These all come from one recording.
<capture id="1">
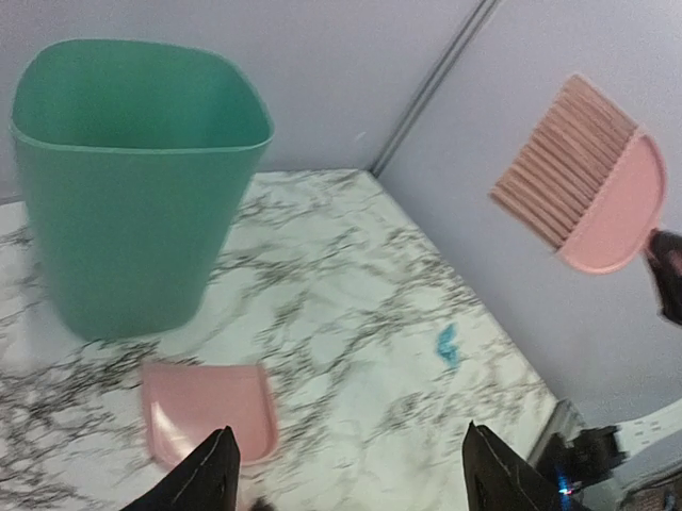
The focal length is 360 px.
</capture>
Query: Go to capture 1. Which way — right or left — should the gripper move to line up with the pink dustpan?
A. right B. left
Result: B
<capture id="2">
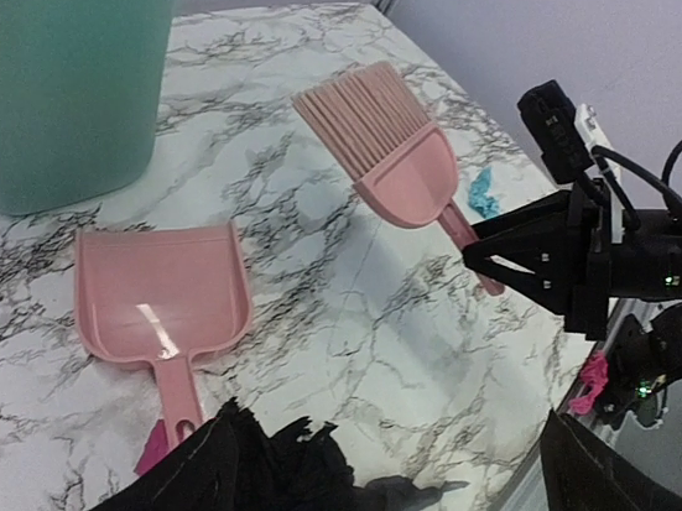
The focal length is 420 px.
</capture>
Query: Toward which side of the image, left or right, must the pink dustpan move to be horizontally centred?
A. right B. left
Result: A
